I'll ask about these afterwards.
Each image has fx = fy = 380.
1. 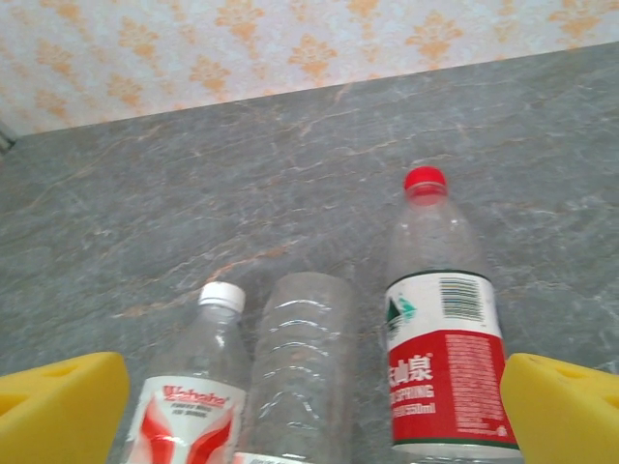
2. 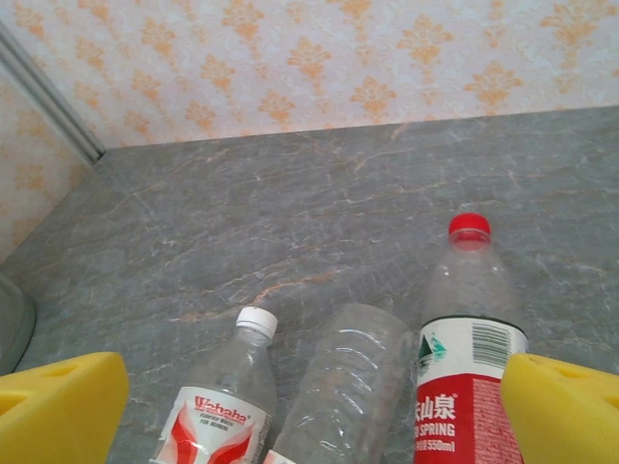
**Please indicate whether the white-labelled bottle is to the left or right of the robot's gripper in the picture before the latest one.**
left

